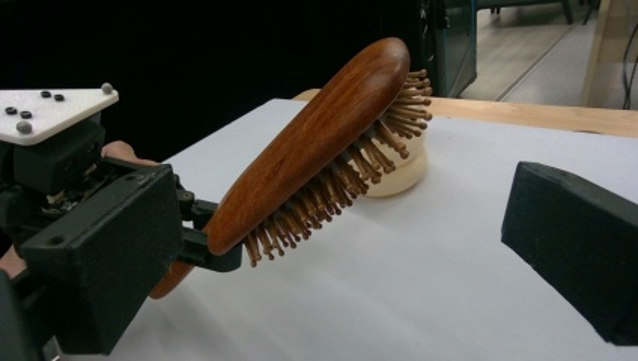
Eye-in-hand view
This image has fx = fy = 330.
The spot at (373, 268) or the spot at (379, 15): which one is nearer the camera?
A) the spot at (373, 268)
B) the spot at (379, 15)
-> A
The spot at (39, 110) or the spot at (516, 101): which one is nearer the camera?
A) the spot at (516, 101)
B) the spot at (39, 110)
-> B
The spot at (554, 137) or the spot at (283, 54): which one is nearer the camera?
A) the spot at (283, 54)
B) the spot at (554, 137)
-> B
